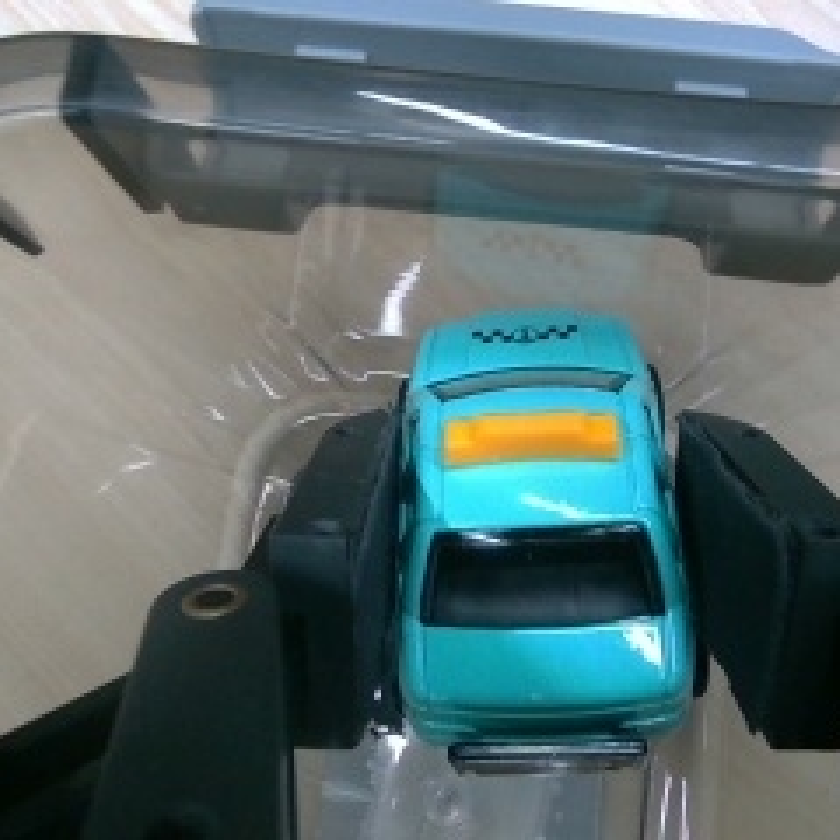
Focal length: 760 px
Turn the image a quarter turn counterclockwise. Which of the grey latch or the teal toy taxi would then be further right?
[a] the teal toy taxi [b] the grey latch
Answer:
a
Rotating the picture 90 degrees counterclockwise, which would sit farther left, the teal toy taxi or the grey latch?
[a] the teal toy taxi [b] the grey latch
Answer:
b
